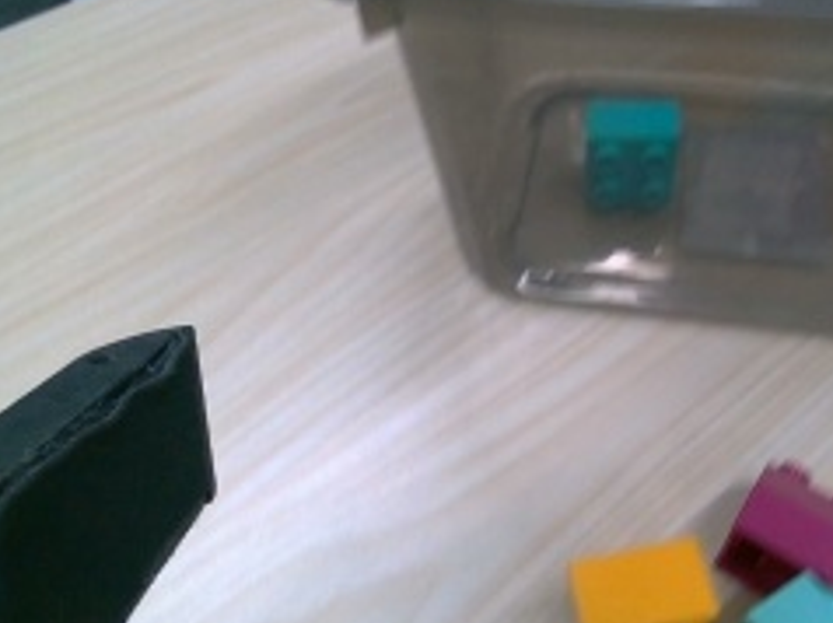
Which half, top or bottom, does the magenta brick at (803, 530) occupy after the frame is given a three-quarter turn clockwise?
top
After rotating the image a quarter turn to the right, would the magenta brick at (803, 530) sit below or above the teal toy brick at (631, 127)?
below
With scissors working down from the picture's top, which of the magenta brick at (803, 530) or the teal toy brick at (631, 127) do they reach first?
the teal toy brick
